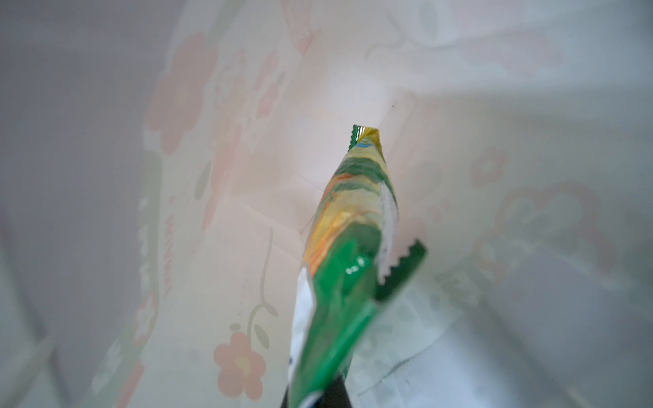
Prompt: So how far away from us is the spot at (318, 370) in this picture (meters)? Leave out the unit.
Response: 0.070

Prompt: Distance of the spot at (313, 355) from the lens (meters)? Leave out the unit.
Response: 0.076

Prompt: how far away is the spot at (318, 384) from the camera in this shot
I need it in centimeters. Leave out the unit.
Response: 6.5

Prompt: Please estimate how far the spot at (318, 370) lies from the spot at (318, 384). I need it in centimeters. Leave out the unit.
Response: 0.4

